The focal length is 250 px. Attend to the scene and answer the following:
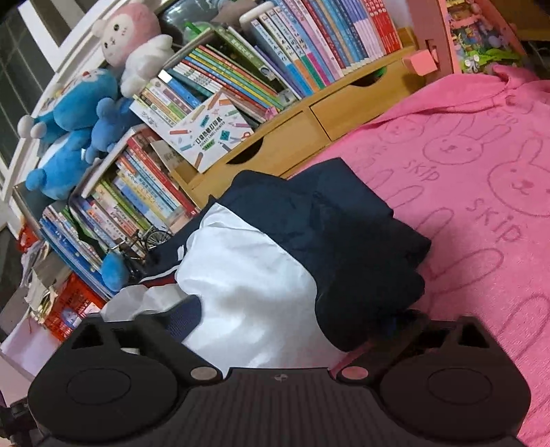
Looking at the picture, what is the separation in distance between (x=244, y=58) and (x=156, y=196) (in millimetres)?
305

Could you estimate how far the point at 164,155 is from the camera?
40.9 centimetres

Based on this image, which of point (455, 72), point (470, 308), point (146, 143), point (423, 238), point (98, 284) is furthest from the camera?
point (98, 284)

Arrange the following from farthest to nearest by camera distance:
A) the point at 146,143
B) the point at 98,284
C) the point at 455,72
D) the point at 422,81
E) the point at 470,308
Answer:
the point at 98,284 → the point at 146,143 → the point at 422,81 → the point at 455,72 → the point at 470,308

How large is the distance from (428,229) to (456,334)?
0.368 ft

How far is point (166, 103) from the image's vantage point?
1.291 feet

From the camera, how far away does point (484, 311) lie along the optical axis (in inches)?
3.84

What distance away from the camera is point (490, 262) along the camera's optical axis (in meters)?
0.112

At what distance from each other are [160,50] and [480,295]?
556mm

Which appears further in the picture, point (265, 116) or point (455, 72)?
point (265, 116)

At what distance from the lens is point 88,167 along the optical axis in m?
0.394

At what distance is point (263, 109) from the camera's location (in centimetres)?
41.2

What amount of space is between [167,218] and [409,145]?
0.435 m

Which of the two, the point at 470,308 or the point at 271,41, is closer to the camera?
the point at 470,308

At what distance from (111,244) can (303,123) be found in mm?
457

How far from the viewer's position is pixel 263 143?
38.0 centimetres

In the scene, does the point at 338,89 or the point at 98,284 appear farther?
the point at 98,284

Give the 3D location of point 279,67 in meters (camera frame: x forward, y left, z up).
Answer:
(0.362, 0.002, 0.282)

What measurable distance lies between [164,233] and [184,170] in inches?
5.55

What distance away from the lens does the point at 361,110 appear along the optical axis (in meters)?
0.353

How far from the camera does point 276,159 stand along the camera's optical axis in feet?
1.283

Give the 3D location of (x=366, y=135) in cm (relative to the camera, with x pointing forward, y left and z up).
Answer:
(33.3, -12.3, 14.5)

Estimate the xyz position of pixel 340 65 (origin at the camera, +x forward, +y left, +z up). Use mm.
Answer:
(353, -99, 287)
